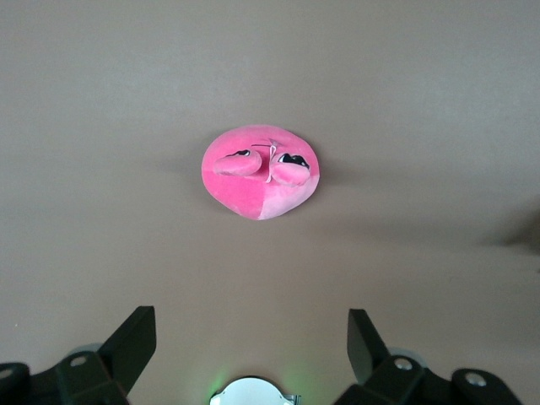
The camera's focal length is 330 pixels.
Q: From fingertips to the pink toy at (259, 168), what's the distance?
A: That's about 27.8 centimeters.
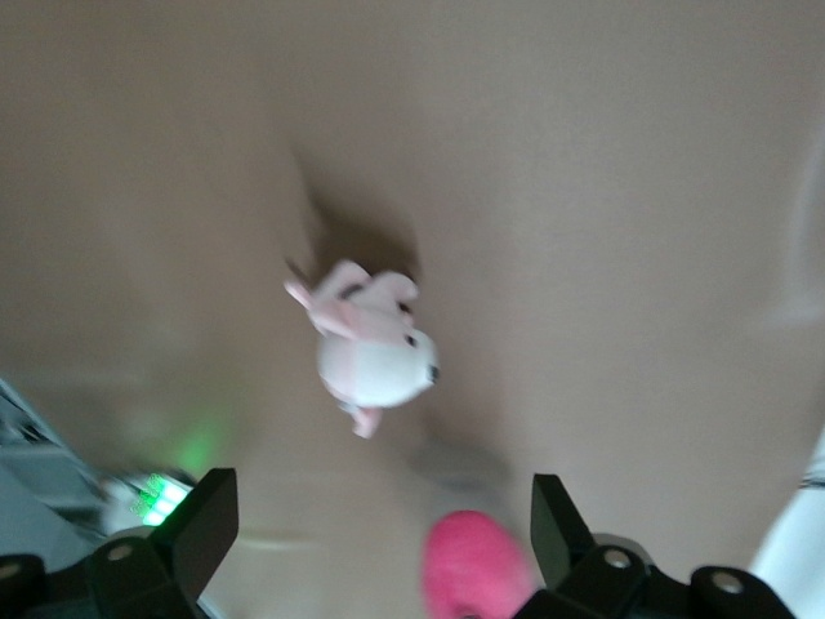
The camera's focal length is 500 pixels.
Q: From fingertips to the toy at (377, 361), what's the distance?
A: That's about 36.2 centimeters.
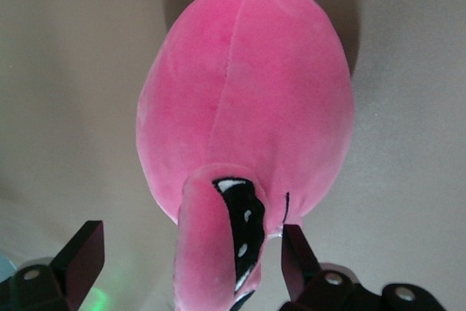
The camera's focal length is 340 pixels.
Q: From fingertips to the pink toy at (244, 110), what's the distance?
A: That's about 7.1 centimeters.
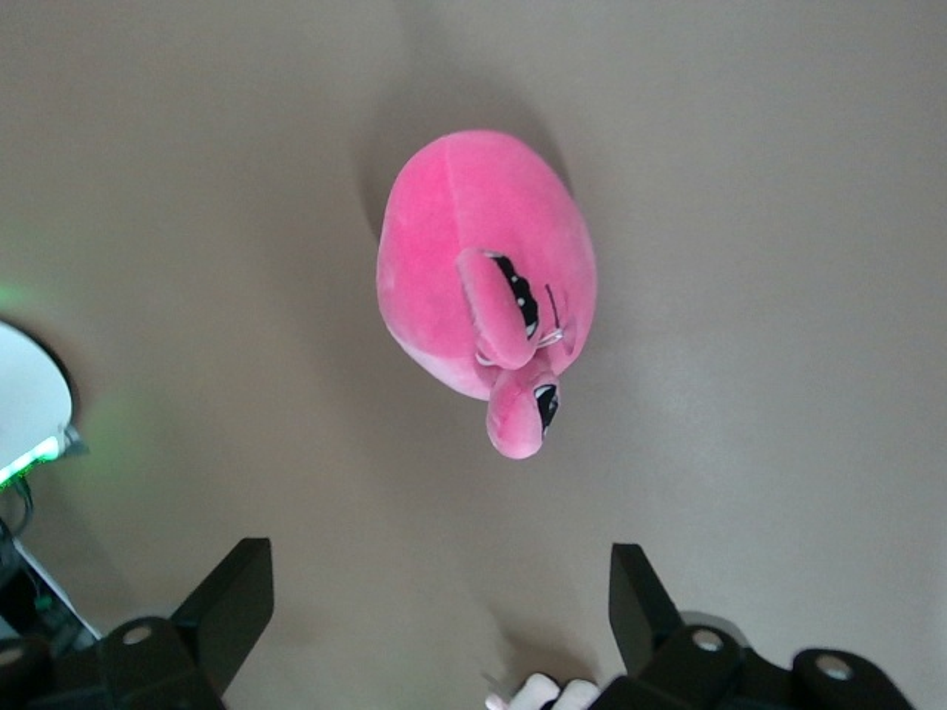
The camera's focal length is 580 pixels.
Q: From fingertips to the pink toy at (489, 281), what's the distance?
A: That's about 15.7 centimeters.
